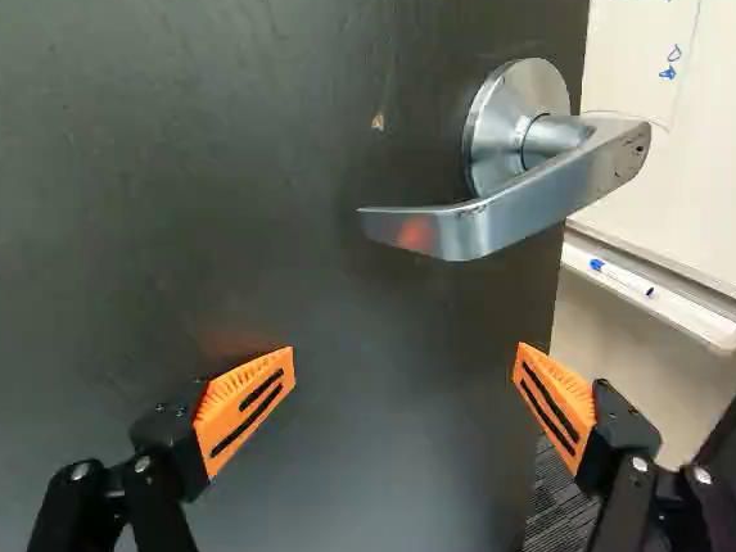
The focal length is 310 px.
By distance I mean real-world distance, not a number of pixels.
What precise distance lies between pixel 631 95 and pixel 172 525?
2.234ft

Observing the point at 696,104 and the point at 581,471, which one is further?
the point at 696,104

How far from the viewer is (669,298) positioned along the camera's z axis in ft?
1.469

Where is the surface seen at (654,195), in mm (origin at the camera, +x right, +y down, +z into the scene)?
(462, -130, 456)

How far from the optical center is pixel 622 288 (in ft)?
1.636

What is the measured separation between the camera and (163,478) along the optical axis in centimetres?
10.0

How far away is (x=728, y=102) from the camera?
33.9 cm

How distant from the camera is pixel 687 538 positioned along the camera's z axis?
0.081 meters

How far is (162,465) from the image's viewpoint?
0.103 meters

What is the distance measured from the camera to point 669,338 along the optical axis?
0.612m

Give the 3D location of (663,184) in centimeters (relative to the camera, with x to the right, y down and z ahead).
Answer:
(46.1, -14.4, 43.9)

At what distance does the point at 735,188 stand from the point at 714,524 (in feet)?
1.703

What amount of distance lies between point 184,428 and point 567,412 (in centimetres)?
15.2

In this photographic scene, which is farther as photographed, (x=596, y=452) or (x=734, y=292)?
(x=734, y=292)

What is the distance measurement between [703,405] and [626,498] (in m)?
0.841

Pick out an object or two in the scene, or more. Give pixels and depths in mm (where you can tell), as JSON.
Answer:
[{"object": "lever handle", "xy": [522, 207]}, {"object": "door", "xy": [216, 155]}, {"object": "marker", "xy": [622, 277], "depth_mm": 512}, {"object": "whiteboard", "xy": [682, 104], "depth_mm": 386}]

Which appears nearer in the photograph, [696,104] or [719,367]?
[696,104]

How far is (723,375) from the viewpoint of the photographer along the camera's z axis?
0.531 meters
